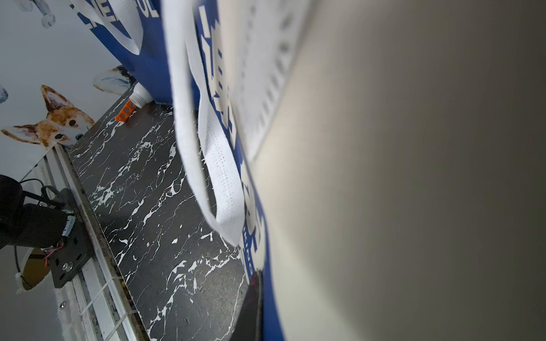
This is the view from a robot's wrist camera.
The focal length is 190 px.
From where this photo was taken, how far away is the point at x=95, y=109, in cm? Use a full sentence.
The range from the camera to the point at x=95, y=109 is 56.1cm.
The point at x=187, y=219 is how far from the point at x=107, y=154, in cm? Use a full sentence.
From the point at x=107, y=154 to the point at x=187, y=219 it is 29.9cm.
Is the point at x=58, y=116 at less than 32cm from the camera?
no
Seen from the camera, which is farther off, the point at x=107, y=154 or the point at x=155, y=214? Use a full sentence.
Between the point at x=155, y=214 and the point at x=107, y=154, the one that lies farther from the camera is the point at x=107, y=154.
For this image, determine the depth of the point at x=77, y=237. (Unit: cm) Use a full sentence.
The estimated depth of the point at x=77, y=237 from the camera is 33.4cm.
